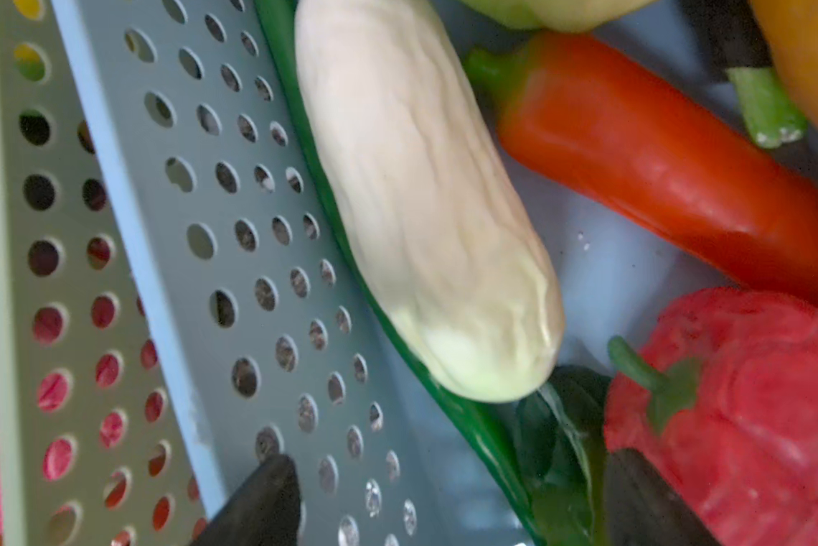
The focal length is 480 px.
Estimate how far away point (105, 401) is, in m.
0.124
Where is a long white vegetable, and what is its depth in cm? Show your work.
Position in the image: (450, 258)
Endpoints: (341, 213), (493, 144)
Apparent span = sqrt((493 - 341)**2 + (213 - 144)**2) = 167 px
Physical span ~ 4.3 cm
Distance = focal length * physical span / apparent span = 480 * 4.3 / 167 = 12.4 cm
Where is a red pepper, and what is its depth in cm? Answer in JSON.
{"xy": [771, 417], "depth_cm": 10.1}
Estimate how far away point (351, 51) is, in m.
0.120
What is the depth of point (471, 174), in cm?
12.2
